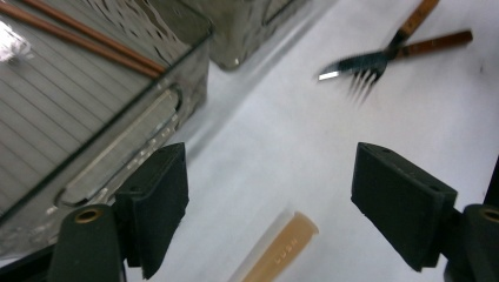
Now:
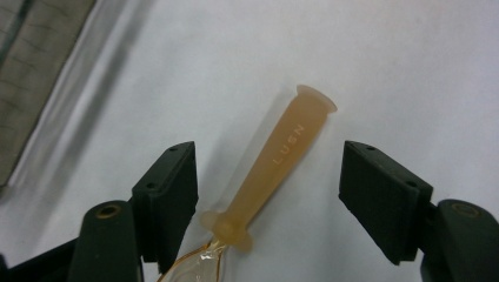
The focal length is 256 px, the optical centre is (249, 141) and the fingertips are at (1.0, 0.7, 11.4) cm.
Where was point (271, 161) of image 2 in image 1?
[273, 260]
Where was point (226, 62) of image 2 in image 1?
[251, 184]
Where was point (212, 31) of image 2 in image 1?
[247, 162]
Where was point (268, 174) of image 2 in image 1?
[268, 270]
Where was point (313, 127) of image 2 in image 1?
[302, 242]
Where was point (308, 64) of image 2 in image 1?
[304, 197]
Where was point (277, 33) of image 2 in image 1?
[287, 173]
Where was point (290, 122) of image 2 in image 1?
[288, 235]
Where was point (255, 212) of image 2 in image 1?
out of view
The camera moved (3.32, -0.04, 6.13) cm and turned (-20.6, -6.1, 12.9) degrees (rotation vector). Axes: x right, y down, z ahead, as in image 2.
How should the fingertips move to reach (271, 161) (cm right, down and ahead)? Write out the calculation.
In image 1: (273, 260)
Lens distortion: small
With the camera's turn undone = (273, 260) rotated by (20.6, 6.1, -12.9) degrees = (312, 152)
Disparity in x = 312 - 271 = 41 px
Pixels from centre = 312 - 249 = 63 px
Depth = (focal length * move right - pixels from centre * move ahead) / disparity = (256 * 3.32 - 63 * 6.13) / 41 = (849.92 - 386.19) / 41 = 463.73 / 41 = 11.3 cm
Right of the camera = (x - centre x) * depth / focal length = (271 - 249) * 11.3 / 256 = 1.0 cm
Down from the camera = (y - centre y) * depth / focal length = (161 - 141) * 11.3 / 256 = 0.9 cm
From the fingertips = (right, down, depth) - fingertips = (1.0, 0.9, 11.3) - (1.0, 0.7, 11.4) = (0.0, 0.2, -0.1) cm
Between the fingers? yes
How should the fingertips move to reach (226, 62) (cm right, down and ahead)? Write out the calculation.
In image 1: (251, 184)
Lens distortion: small
With the camera's turn undone = (251, 184) rotated by (20.6, 6.1, -12.9) degrees = (278, 87)
Disparity in x = 278 - 226 = 52 px
Pixels from centre = 278 - 249 = 29 px
Depth = (focal length * move right - pixels from centre * move ahead) / disparity = (256 * 3.32 - 29 * 6.13) / 52 = (849.92 - 177.77) / 52 = 672.15 / 52 = 12.9 cm
Right of the camera = (x - centre x) * depth / focal length = (226 - 249) * 12.9 / 256 = -1.2 cm
Down from the camera = (y - centre y) * depth / focal length = (62 - 141) * 12.9 / 256 = -4.0 cm
From the fingertips = (right, down, depth) - fingertips = (-1.2, -4.0, 12.9) - (1.0, 0.7, 11.4) = (-2.2, -4.7, 1.5) cm
Between the fingers? no
